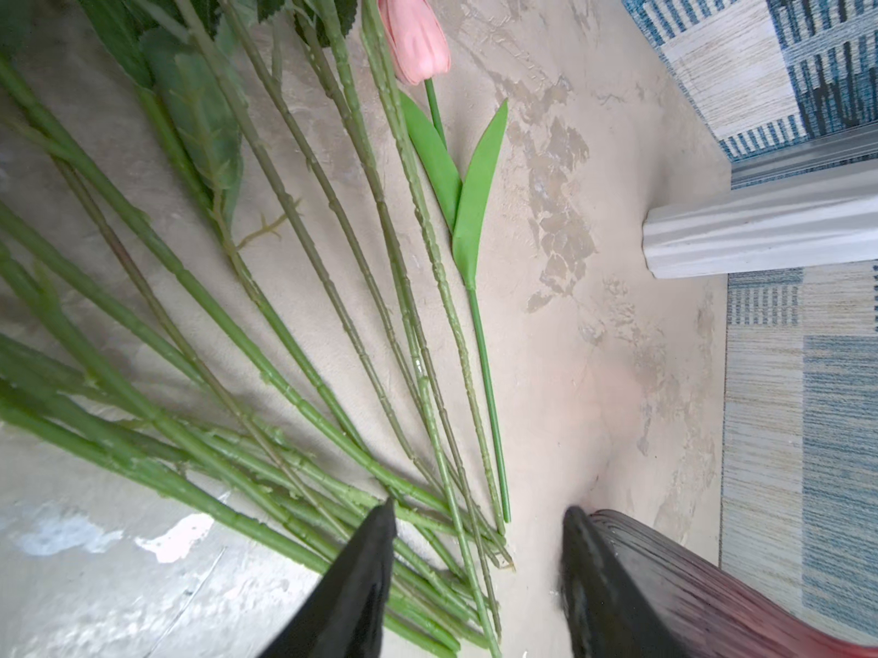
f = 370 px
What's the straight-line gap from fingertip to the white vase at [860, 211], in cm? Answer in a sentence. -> The separation between the fingertips and the white vase at [860, 211] measures 39.5cm.
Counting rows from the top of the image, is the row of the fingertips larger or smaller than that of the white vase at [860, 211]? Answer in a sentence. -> The row number is larger for the fingertips.
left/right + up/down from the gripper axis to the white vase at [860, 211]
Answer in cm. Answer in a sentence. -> Aligning the claw with the white vase at [860, 211] in gripper coordinates takes 30.9cm right and 2.6cm up.
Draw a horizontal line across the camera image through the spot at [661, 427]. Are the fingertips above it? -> Nope.
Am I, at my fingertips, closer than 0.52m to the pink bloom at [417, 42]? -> yep
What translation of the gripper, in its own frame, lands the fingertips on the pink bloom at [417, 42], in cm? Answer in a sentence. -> Measured from the fingertips in gripper coordinates, the pink bloom at [417, 42] lies 3.4cm left, 12.2cm up and 17.1cm forward.
